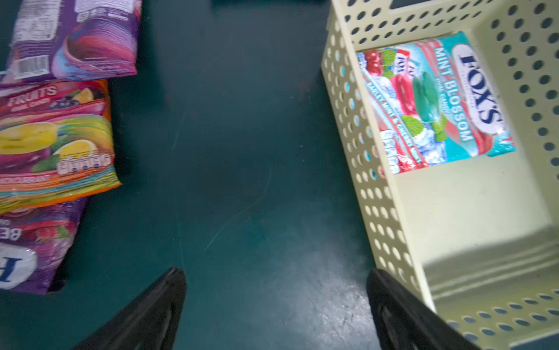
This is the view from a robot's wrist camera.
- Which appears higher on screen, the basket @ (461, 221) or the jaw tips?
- The basket @ (461, 221)
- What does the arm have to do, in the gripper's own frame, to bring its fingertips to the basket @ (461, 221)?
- Right 7.5 in, down 1.9 in and forward 3.8 in
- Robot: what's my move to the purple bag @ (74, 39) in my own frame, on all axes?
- Left 8.3 in, up 4.3 in and forward 7.0 in
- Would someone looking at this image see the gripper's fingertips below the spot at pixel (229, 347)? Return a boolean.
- False
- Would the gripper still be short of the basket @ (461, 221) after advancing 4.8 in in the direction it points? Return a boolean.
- False
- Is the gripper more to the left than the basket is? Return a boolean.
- True
